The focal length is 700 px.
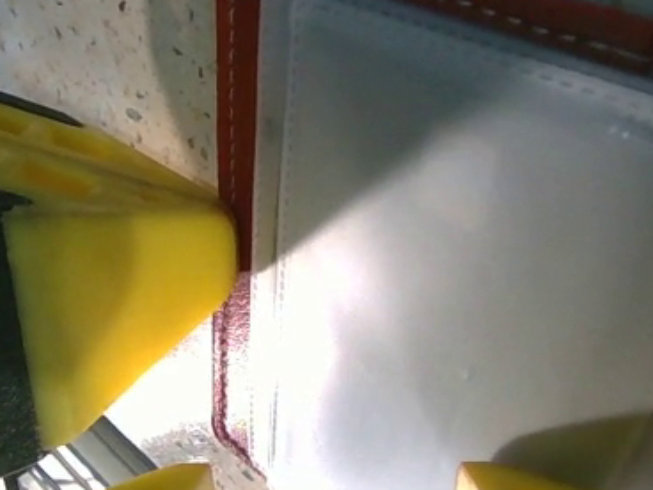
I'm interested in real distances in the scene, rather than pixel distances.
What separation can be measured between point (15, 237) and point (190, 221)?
0.088 feet

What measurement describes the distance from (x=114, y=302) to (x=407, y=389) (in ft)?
0.14

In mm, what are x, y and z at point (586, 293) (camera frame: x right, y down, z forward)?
(28, 5, 75)

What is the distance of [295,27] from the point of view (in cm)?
8.8

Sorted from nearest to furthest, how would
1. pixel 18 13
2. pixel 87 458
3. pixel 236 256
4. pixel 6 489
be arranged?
pixel 236 256
pixel 18 13
pixel 87 458
pixel 6 489

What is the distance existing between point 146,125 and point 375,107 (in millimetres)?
58

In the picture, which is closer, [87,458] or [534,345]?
[534,345]

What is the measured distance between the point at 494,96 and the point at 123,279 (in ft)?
0.17

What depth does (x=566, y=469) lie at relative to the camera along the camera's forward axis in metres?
0.09

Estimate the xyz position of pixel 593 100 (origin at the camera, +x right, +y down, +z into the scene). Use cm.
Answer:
(2.6, -1.4, 6.7)

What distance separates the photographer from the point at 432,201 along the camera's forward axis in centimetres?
8.4

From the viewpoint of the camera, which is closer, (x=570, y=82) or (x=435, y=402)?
(x=570, y=82)

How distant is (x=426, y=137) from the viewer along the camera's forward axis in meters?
0.08

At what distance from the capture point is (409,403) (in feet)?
0.33

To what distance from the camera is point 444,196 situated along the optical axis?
83 millimetres

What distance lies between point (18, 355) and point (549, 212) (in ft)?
0.22

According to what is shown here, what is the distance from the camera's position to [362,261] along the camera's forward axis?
0.10 metres

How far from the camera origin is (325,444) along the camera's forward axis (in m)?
0.12

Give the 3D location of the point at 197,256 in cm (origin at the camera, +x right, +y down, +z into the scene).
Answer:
(-1.9, 0.2, 10.5)

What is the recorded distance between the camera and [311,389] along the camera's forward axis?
0.384 feet

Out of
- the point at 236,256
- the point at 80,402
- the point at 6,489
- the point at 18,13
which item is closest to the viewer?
the point at 80,402

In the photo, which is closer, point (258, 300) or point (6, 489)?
point (258, 300)
